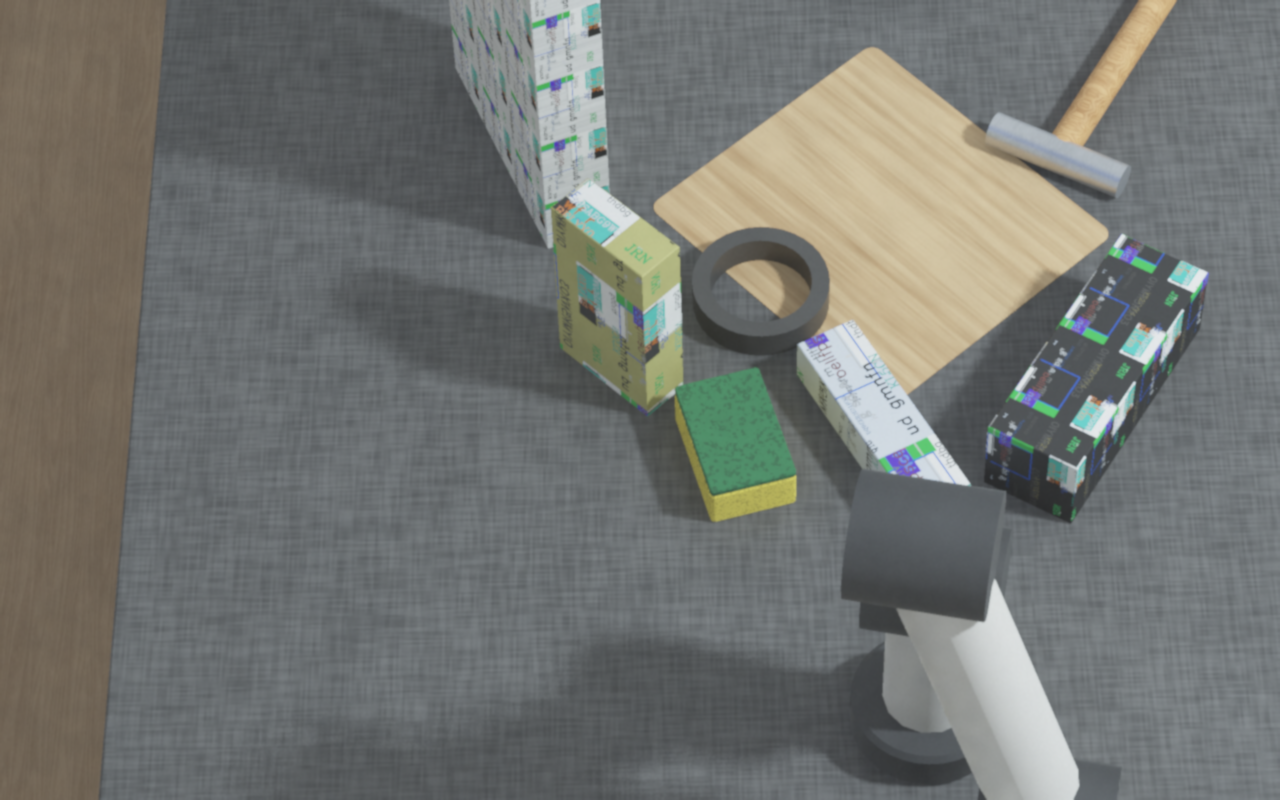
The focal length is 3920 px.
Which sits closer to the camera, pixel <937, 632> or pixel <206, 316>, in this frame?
pixel <937, 632>
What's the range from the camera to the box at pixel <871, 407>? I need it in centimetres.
282
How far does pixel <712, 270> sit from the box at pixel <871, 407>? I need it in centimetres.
18
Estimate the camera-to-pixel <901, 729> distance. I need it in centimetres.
267
